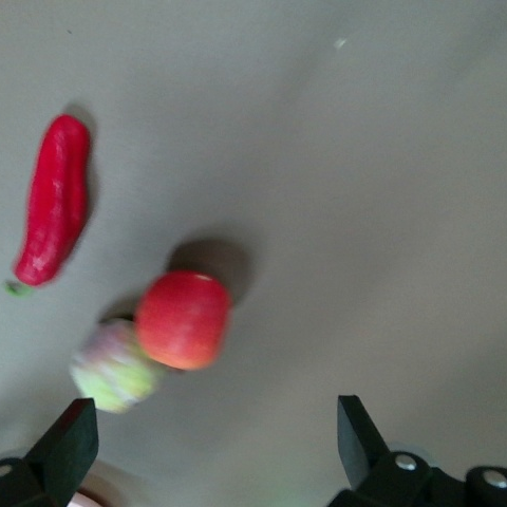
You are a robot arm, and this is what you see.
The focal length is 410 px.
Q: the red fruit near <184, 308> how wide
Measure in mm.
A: 68 millimetres.
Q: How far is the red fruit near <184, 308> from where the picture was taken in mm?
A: 303 millimetres.
